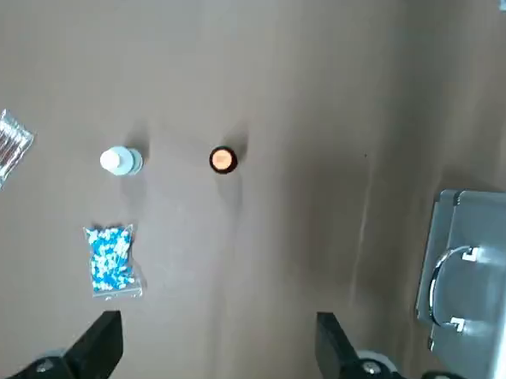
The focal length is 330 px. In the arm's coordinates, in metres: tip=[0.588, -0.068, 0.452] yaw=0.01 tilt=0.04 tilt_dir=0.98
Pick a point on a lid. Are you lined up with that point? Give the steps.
Lid: pixel (469, 282)
Where the gripper would land: (232, 215)
Error right in the picture: about 0.308 m
Error up in the picture: about -0.069 m
Picture right, in the arm's axes = (cos(yaw), sin(yaw)) = (cos(0.01), sin(0.01)) = (1.000, 0.010)
Picture up, in the arm's axes = (-sin(yaw), cos(yaw)) = (-0.010, 1.000)
Move = error right * picture right + error up * picture up = 0.308 * (1.000, 0.010) + (-0.069) * (-0.010, 1.000) = (0.309, -0.066) m
New position = tip + move = (0.588, -0.068) + (0.309, -0.066) = (0.897, -0.134) m
Length of the move = sqrt(0.309^2 + (-0.066)^2) = 0.316 m
Lined up (within 0.02 m)? 0.316 >= 0.02, so no
